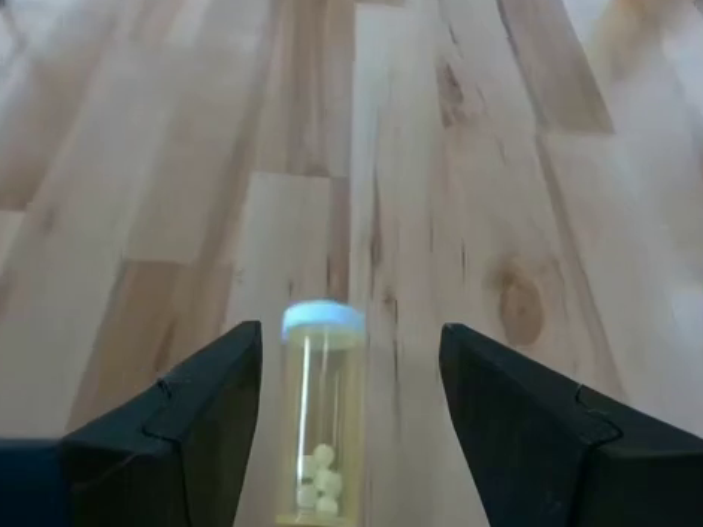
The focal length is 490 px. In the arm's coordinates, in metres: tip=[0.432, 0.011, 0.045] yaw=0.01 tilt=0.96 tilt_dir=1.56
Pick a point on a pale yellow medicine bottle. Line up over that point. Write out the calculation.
Pale yellow medicine bottle: pixel (324, 326)
Spot straight below the gripper: (343, 421)
Offset right in the image ≈ -0.007 m
Offset up in the image ≈ 0.023 m
Image right, in the arm's axes = (cos(yaw), sin(yaw)) = (cos(0.01), sin(0.01)) = (1.000, 0.010)
Image up, in the arm's axes = (-sin(yaw), cos(yaw)) = (-0.010, 1.000)
Move = offset right × image right + offset up × image up = -0.007 × (1.000, 0.010) + 0.023 × (-0.010, 1.000) = (-0.007, 0.023) m
Target = tip + move = (0.432, 0.011) + (-0.007, 0.023) = (0.425, 0.034) m
Length of the move = √((-0.007)² + 0.023²) = 0.024 m
Lined up already (within 0.02 m)? 0.024 ≥ 0.02, so no
